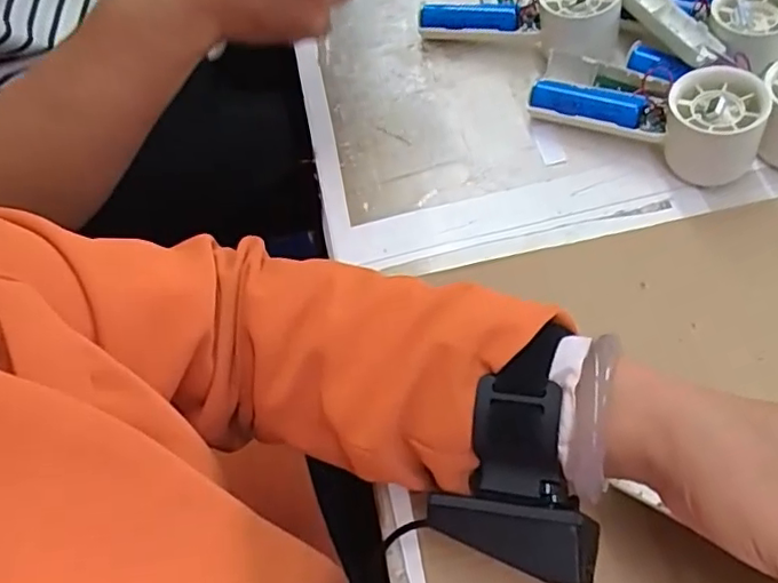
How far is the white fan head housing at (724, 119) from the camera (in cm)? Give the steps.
Opposite edges: (716, 66), (716, 187)
True size: about 7.7 cm
Apparent size = 187 - 66 = 121 px
Focal length: about 660 px
Distance = focal length * true size / apparent size = 660 * 7.7 / 121 = 42.0 cm
